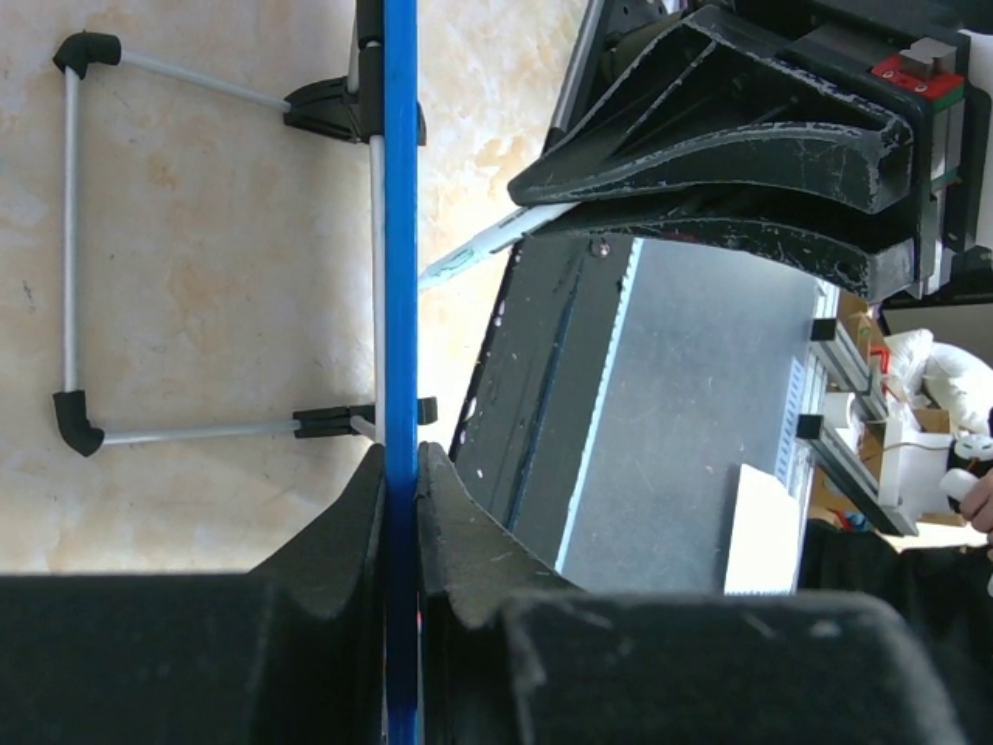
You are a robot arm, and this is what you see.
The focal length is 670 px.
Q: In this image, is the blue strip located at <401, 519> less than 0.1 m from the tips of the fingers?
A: yes
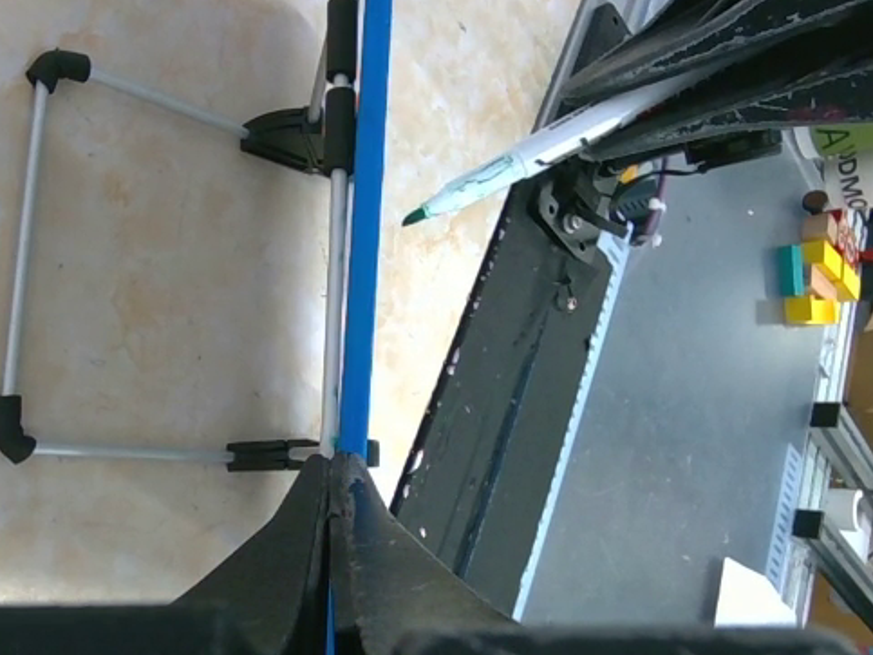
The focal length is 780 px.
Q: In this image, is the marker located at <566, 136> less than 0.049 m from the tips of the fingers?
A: no
